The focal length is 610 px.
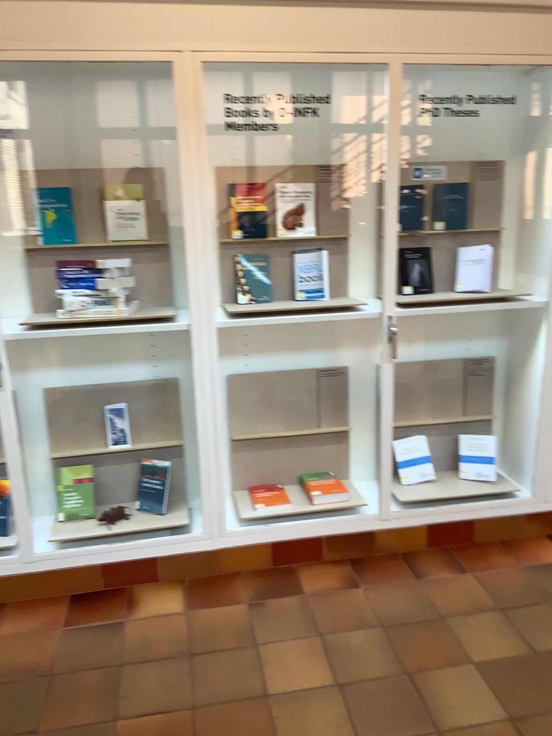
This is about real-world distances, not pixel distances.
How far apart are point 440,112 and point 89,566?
2573 mm

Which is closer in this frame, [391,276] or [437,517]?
[391,276]

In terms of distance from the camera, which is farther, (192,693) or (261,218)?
(261,218)

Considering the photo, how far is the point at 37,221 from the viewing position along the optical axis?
2592mm

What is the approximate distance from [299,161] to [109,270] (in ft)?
3.22

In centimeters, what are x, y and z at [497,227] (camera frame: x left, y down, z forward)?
(-109, -65, 299)

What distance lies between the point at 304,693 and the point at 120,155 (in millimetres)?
2215

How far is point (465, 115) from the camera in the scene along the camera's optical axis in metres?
2.85

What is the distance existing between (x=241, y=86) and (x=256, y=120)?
0.50ft

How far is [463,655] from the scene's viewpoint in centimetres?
221

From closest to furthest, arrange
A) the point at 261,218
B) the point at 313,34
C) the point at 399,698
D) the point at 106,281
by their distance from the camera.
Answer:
the point at 399,698
the point at 313,34
the point at 106,281
the point at 261,218

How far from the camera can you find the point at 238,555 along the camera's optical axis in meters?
2.77

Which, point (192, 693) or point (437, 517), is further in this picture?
point (437, 517)

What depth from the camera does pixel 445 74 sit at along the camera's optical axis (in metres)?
2.80

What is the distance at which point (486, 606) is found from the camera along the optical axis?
2473 millimetres

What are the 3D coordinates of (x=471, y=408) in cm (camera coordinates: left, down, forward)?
(-103, 25, 319)

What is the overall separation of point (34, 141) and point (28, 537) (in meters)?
1.69

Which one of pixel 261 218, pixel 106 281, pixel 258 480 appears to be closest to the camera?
pixel 106 281

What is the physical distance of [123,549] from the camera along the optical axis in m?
2.68

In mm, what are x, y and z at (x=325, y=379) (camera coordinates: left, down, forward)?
(-248, 97, 3029)

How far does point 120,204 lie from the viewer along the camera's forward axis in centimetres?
262

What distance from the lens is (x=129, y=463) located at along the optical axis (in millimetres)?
2963

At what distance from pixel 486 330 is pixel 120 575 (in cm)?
213
